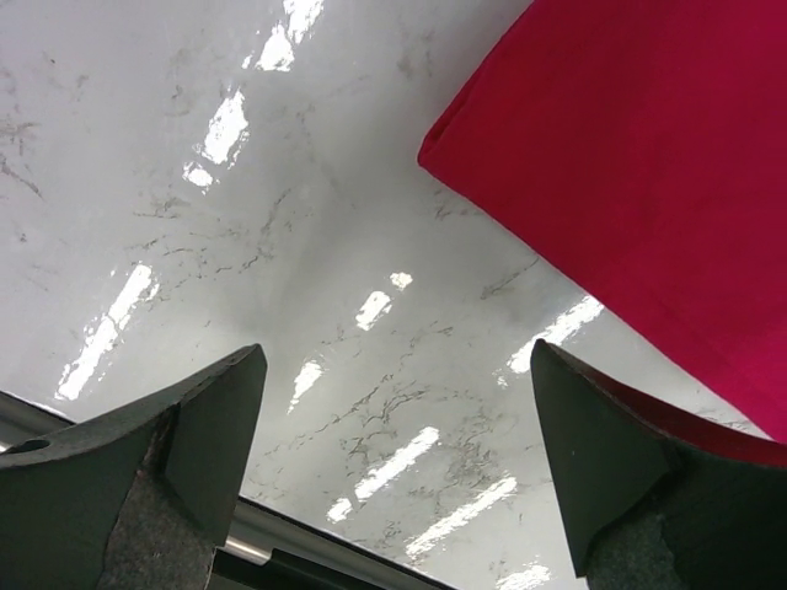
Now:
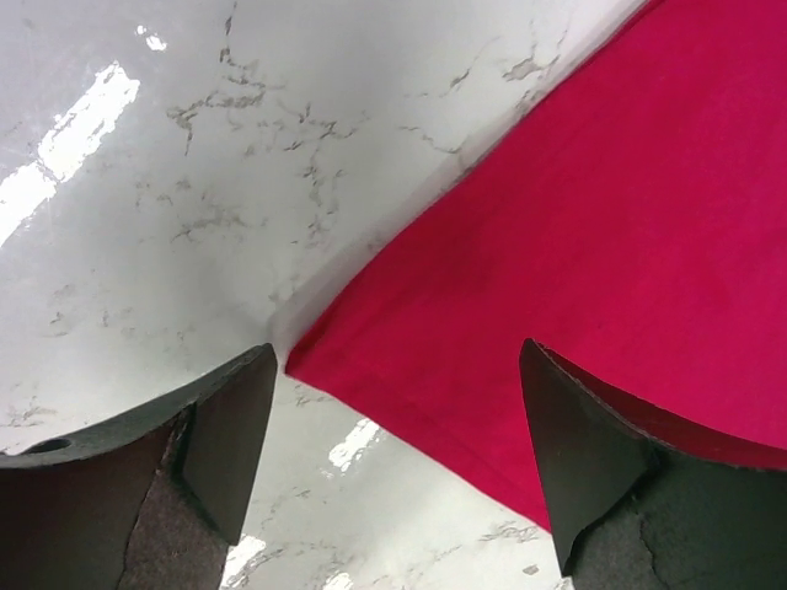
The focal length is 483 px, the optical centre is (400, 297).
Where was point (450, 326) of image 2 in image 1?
[645, 115]
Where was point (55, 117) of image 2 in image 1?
out of view
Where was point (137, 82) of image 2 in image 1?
out of view
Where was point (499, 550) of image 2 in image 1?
hidden
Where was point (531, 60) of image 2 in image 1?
out of view
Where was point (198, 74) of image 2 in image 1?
out of view
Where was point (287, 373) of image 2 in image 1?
[423, 174]
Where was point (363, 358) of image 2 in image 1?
[519, 158]
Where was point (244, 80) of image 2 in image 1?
out of view
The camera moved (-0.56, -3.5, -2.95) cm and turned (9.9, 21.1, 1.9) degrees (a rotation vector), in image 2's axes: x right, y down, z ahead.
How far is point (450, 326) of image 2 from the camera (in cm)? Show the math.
Same point in image 1: (645, 115)
Lens distortion: small
With the camera's turn undone = (645, 115) rotated by (-9.9, -21.1, -1.9) degrees = (439, 215)
Parallax in y = 215 - 326 = -111 px
Pixels from centre = 215 - 297 = -82 px
Depth = (focal length * move down - pixels from centre * move ahead) / parallax = (483 * (-3.5) - (-82) * (-2.95)) / (-111) = (-1690.5 - 241.9) / (-111) = -1932.4 / (-111) = 17.4 cm
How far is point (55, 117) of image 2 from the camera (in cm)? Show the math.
Same point in image 1: out of view, so can't triangulate
Depth by eye ≈ 11.1 cm
